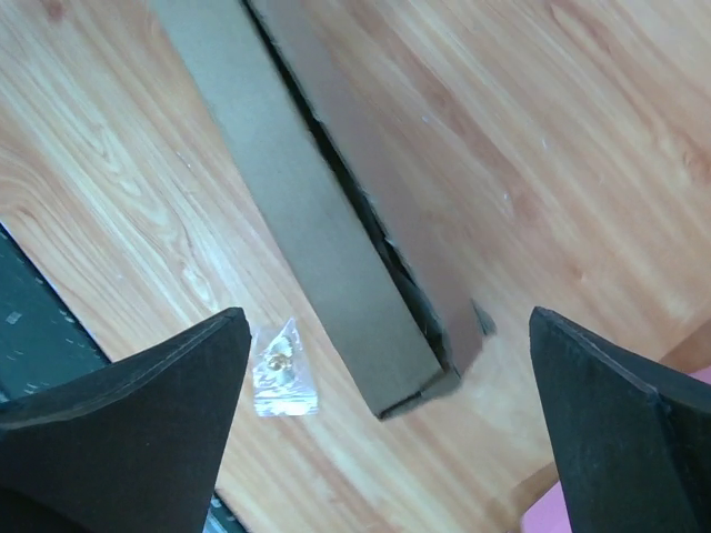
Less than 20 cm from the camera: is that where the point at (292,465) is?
no
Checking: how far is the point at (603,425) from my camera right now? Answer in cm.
9.4
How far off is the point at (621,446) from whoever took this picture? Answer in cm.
8.6
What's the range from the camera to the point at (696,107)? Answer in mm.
275
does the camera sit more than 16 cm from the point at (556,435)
no
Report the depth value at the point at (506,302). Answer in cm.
28.8
